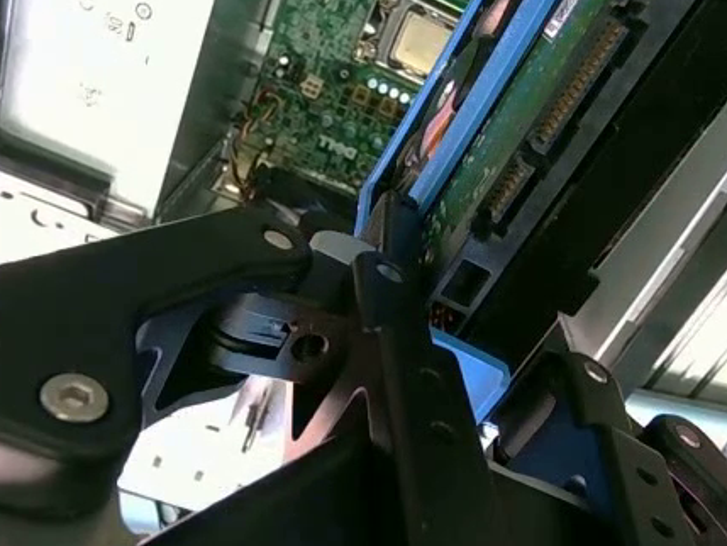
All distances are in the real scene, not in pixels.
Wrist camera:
The spot at (275,492) and the spot at (273,250) sit about 4.6 centimetres from each other.
The distance from the camera to the spot at (275,492) is 7.3 centimetres.
The spot at (227,133) sits 45.6 centimetres from the camera.
Between the spot at (695,29) and the spot at (707,285), the lens is nearest to the spot at (695,29).
The camera is separated from the spot at (204,217) by 10.9 centimetres.
